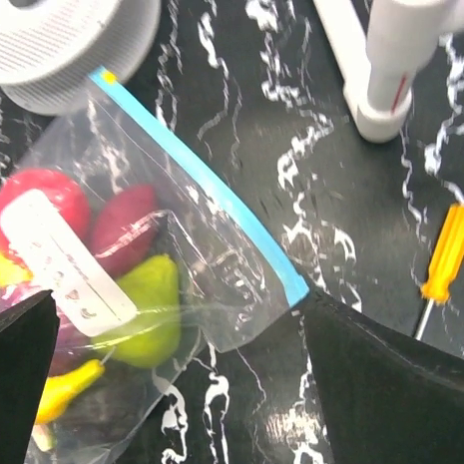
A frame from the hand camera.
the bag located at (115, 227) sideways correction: left 4.7 cm
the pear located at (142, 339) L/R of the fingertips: left
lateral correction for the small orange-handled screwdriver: right
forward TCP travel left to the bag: 13.1 cm
